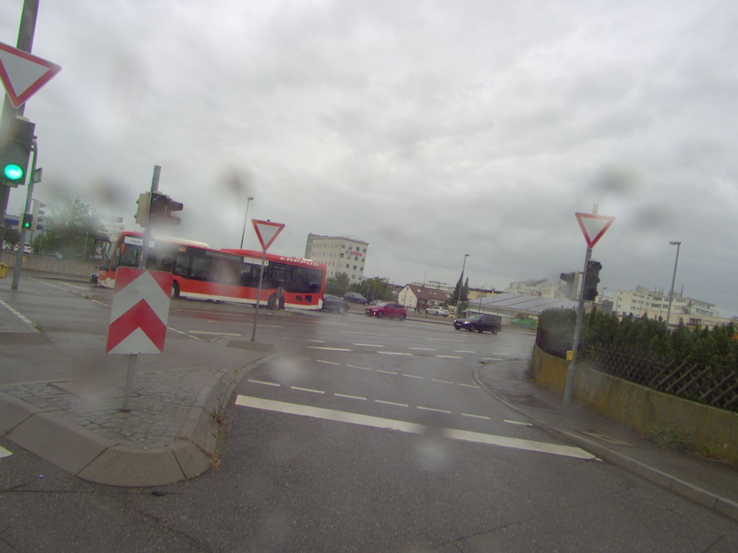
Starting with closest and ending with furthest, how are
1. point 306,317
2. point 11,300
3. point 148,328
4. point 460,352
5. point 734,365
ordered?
point 148,328 → point 734,365 → point 11,300 → point 460,352 → point 306,317

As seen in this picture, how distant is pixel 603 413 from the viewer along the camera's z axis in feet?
29.7

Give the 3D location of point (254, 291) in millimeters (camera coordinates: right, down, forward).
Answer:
(-6413, 824, 25657)

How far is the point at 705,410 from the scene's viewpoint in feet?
22.3

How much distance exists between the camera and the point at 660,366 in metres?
7.64

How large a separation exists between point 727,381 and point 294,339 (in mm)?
10981

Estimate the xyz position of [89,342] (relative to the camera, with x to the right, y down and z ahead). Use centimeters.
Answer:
(-522, 119, 853)

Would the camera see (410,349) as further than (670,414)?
Yes

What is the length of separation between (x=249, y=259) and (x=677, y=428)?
2187 cm

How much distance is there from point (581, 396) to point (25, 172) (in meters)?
10.8

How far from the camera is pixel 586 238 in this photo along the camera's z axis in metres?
9.75

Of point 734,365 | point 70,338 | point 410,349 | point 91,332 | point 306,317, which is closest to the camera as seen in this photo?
point 734,365

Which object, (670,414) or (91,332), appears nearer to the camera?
(670,414)

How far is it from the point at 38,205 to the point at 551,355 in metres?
18.9

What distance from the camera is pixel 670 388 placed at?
765cm

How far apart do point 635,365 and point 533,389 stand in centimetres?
341

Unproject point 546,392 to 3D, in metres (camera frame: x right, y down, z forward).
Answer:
(4.52, 2.87, 11.49)

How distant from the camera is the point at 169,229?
28.2ft

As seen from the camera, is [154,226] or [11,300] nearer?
[154,226]

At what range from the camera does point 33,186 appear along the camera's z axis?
6424 millimetres

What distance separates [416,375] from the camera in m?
11.2

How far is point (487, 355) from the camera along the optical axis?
67.8ft

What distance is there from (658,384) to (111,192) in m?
8.76
